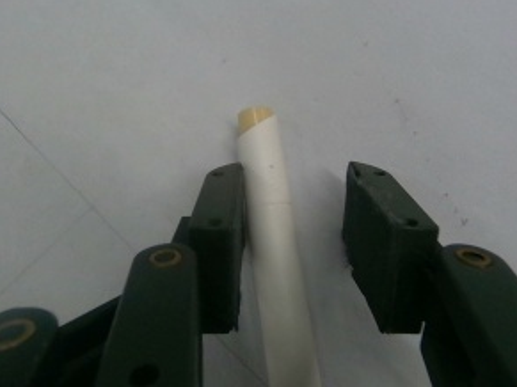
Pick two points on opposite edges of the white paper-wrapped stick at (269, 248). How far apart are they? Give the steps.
Actual size ≈ 1.2 cm
Edge pixels: (252, 251), (296, 245)
Size in the image = sqrt((296 - 252)^2 + (251 - 245)^2) = 44 px
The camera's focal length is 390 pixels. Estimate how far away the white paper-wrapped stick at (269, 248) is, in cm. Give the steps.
Distance = focal length * actual size / size in the image = 390 * 1.2 / 44 = 10.6 cm
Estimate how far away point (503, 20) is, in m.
0.128
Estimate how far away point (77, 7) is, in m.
0.128
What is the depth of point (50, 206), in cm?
11.2
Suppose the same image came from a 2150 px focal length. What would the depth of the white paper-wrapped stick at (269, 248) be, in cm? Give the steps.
Distance = focal length * actual size / size in the image = 2150 * 1.2 / 44 = 58.6 cm
